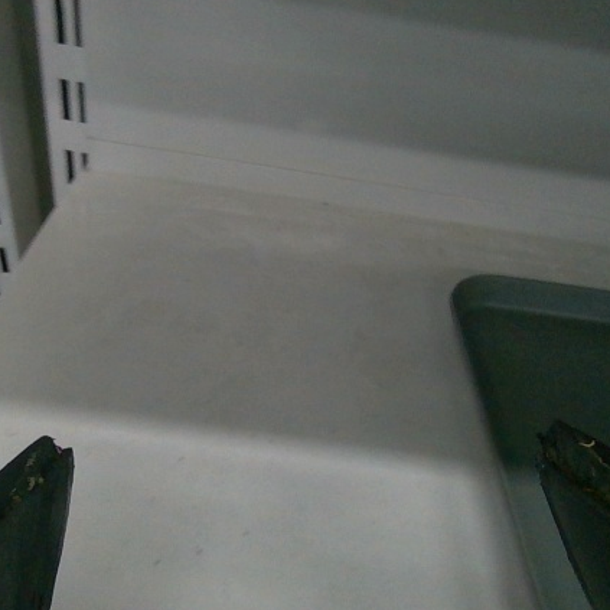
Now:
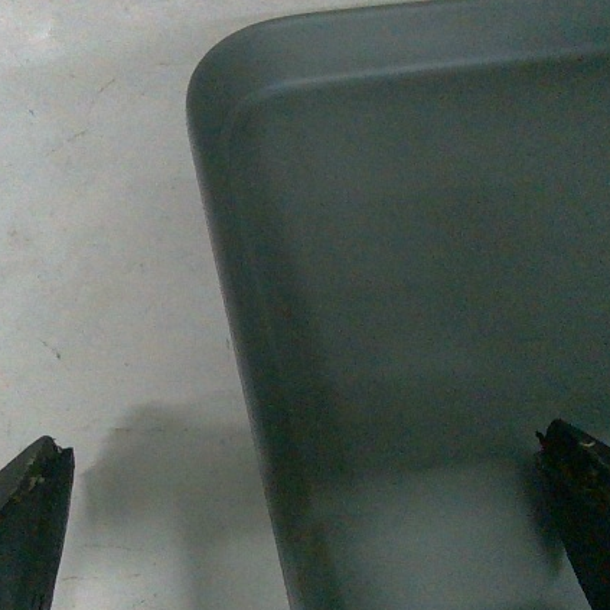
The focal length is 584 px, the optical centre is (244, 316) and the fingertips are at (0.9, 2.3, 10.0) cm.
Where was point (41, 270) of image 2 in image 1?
[371, 351]
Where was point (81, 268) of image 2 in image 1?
[389, 355]
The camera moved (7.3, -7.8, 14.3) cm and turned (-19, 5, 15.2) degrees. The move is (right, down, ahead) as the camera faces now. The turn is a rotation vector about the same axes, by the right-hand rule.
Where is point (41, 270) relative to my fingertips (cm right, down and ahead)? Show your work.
In image 1: (371, 351)
Lens distortion: small
With the camera's turn undone = (371, 351) rotated by (19, -5, -15.2) degrees = (302, 127)
Parallax in x = 302 - 41 = 261 px
Pixels from centre = 302 - 244 = 58 px
Depth = (focal length * move right - pixels from centre * move ahead) / parallax = (584 * 7.3 - 58 * 14.3) / 261 = (4263.2 - 829.4) / 261 = 3433.8 / 261 = 13.2 cm
Right of the camera = (x - centre x) * depth / focal length = (41 - 244) * 13.2 / 584 = -4.6 cm
Down from the camera = (y - centre y) * depth / focal length = (270 - 316) * 13.2 / 584 = -1.0 cm
Offset = (right, down, depth) - fingertips = (-4.6, -1.0, 13.2) - (0.9, 2.3, 10.0) = (-5.5, -3.3, 3.2) cm
Would the fingertips close on that exact spot? no
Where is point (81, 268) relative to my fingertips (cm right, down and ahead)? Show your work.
In image 1: (389, 355)
Lens distortion: small
With the camera's turn undone = (389, 355) rotated by (19, -5, -15.2) degrees = (320, 126)
Parallax in x = 320 - 81 = 239 px
Pixels from centre = 320 - 244 = 76 px
Depth = (focal length * move right - pixels from centre * move ahead) / parallax = (584 * 7.3 - 76 * 14.3) / 239 = (4263.2 - 1086.8) / 239 = 3176.4 / 239 = 13.3 cm
Right of the camera = (x - centre x) * depth / focal length = (81 - 244) * 13.3 / 584 = -3.7 cm
Down from the camera = (y - centre y) * depth / focal length = (268 - 316) * 13.3 / 584 = -1.1 cm
Offset = (right, down, depth) - fingertips = (-3.7, -1.1, 13.3) - (0.9, 2.3, 10.0) = (-4.6, -3.4, 3.3) cm
Would the fingertips close on that exact spot? no
